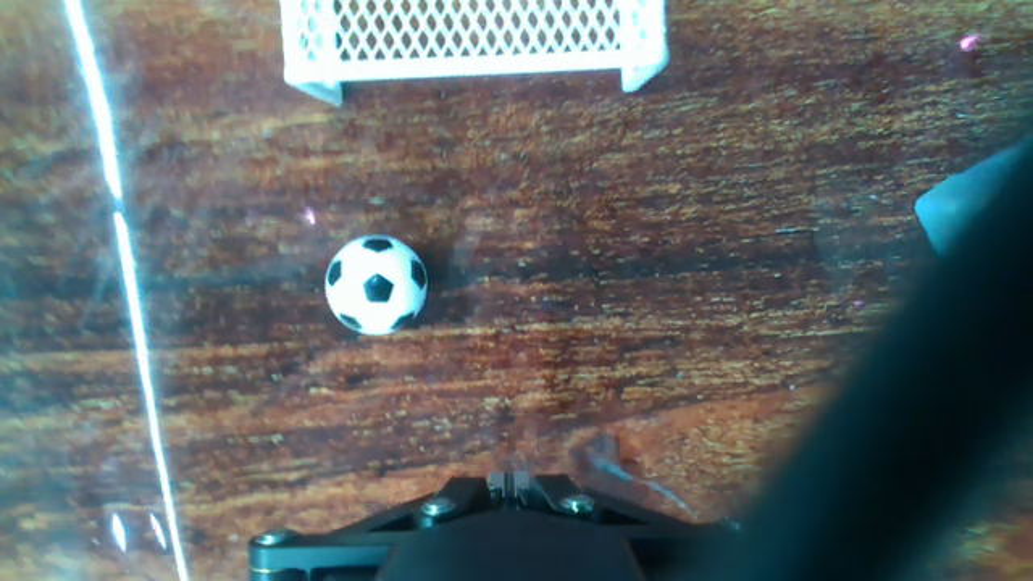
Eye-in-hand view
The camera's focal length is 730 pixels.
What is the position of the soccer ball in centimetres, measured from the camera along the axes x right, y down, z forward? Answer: (-5.0, -0.4, 25.5)
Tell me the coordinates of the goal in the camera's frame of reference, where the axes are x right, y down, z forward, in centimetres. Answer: (-6.2, -9.0, 27.0)
